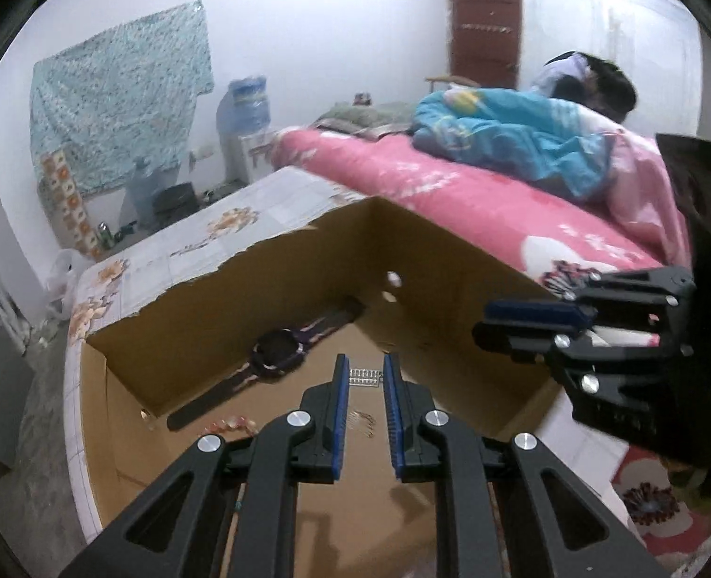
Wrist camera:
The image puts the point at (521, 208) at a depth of 41 cm.
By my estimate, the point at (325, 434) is 7 cm from the camera.
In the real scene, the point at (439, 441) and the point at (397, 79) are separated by 276 cm, point to point.
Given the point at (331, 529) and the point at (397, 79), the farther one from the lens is the point at (397, 79).
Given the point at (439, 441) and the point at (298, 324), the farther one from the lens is the point at (298, 324).
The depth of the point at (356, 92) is 194 cm.
